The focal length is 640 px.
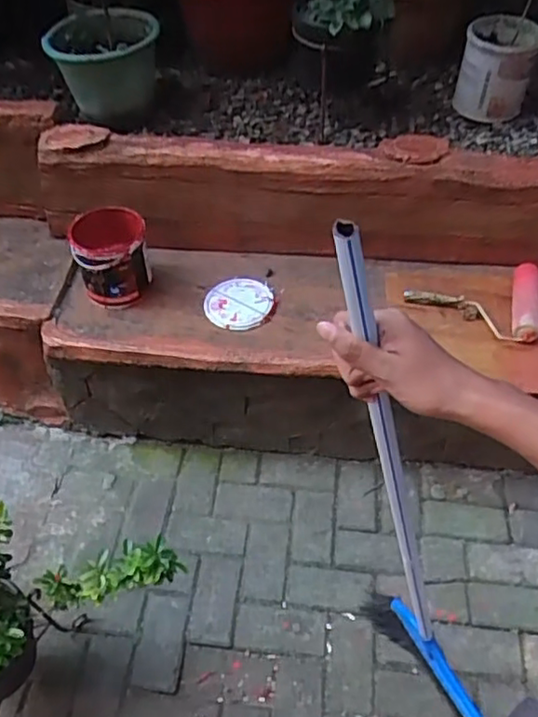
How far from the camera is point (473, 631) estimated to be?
4.768 feet

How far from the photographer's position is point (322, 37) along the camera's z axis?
4.876 feet

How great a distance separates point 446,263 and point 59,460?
120.1cm

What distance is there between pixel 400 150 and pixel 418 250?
28.0 cm

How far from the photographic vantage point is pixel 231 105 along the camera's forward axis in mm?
1829

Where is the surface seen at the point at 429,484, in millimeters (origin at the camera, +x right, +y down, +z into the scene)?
(434, 342, 1733)

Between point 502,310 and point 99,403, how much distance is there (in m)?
1.07

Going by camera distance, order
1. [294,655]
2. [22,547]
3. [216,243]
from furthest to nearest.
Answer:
[216,243]
[22,547]
[294,655]

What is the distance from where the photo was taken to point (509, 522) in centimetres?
164.4

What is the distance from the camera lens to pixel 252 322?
161.3cm

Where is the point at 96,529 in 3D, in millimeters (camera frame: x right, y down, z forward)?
(-451, 446, 1649)

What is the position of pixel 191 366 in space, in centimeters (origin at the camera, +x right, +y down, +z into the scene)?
(-19.1, 2.0, 157.0)

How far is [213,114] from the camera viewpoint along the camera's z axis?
6.005 feet

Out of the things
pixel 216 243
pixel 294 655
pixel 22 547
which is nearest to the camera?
pixel 294 655

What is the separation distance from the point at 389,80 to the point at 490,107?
304 mm

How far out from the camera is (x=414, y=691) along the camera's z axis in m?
1.36

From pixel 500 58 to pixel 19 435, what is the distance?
1607mm

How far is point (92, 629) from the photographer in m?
1.46

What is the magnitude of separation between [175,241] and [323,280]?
426mm

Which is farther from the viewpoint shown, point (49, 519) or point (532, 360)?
point (49, 519)

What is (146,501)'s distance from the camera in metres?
1.69

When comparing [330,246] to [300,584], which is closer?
[300,584]
